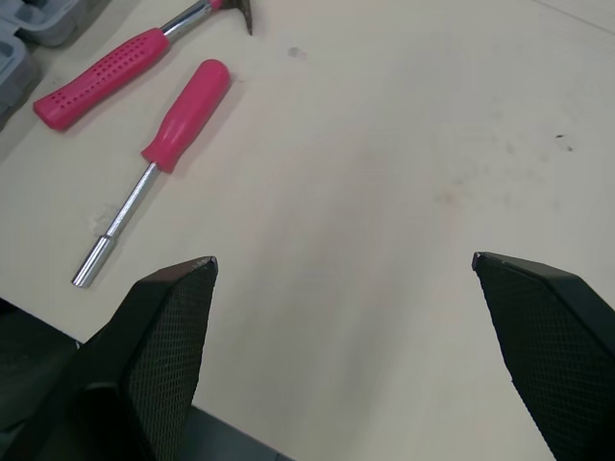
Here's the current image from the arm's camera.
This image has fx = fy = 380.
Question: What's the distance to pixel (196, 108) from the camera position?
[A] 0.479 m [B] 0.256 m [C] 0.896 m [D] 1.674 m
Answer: B

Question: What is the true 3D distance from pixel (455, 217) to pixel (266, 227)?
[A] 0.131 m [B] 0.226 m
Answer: A

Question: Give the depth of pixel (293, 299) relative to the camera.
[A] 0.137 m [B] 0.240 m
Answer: B

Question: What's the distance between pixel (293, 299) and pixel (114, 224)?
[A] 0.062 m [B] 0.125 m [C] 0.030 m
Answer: B

